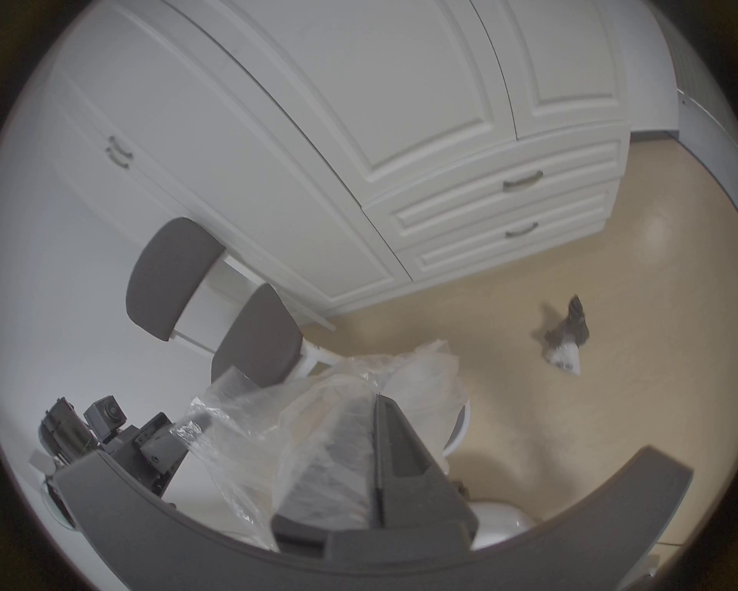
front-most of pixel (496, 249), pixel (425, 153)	Pixel (425, 153).
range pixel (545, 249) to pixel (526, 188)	319mm.
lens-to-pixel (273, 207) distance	457mm.
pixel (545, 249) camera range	569mm.
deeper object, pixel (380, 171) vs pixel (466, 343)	Pixel (466, 343).
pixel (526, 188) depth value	386mm.
